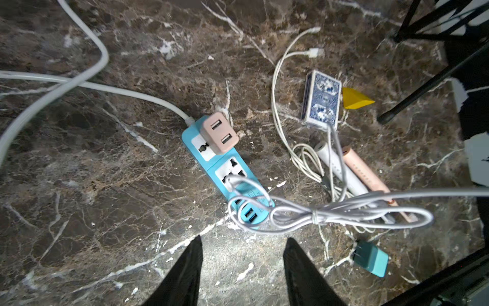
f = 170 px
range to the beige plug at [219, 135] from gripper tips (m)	0.11
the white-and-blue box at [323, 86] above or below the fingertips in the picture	above
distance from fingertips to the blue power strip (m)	0.14
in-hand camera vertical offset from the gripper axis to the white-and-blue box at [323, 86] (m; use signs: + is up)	+0.04
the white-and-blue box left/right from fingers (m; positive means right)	+0.15
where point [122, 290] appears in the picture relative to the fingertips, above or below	below
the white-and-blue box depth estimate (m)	0.31
